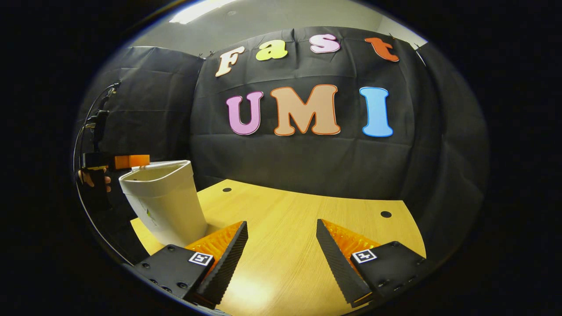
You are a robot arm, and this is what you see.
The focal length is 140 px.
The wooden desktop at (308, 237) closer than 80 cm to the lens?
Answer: yes
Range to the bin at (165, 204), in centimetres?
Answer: approx. 25.3 cm
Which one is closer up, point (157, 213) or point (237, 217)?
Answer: point (157, 213)
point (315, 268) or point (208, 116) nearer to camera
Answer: point (315, 268)
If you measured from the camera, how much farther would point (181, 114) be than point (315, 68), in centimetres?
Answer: approx. 42.7 cm
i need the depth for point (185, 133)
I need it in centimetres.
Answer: approx. 112.5 cm
